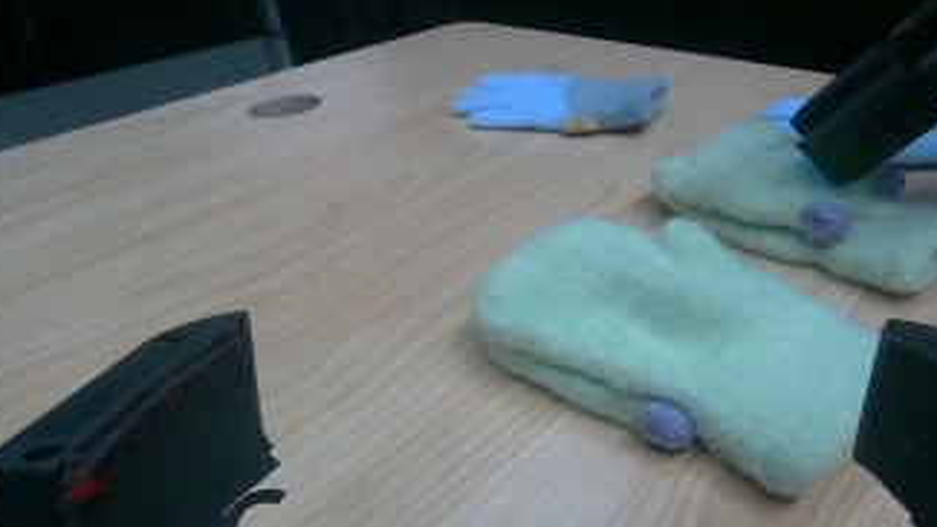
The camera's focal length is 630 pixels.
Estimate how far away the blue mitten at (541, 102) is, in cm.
38.8
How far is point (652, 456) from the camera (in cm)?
16.5
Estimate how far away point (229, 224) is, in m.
0.29
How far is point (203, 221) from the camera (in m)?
0.30
